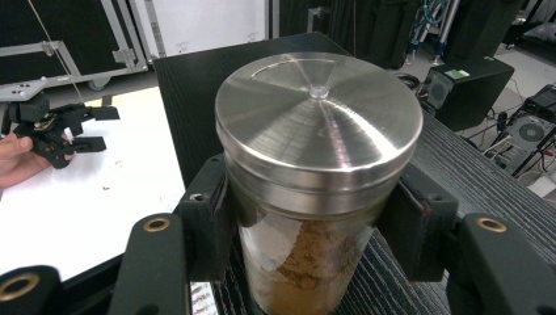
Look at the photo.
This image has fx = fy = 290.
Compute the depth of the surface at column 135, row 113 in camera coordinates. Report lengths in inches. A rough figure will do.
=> 23 in.
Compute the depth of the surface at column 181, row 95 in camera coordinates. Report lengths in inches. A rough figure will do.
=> 10 in.
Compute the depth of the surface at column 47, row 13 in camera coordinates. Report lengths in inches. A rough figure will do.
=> 57 in.
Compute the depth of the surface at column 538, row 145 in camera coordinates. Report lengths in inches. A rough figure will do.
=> 47 in.
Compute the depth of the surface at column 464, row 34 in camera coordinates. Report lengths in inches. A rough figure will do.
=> 77 in.
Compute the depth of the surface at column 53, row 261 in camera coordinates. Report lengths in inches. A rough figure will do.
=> 14 in.
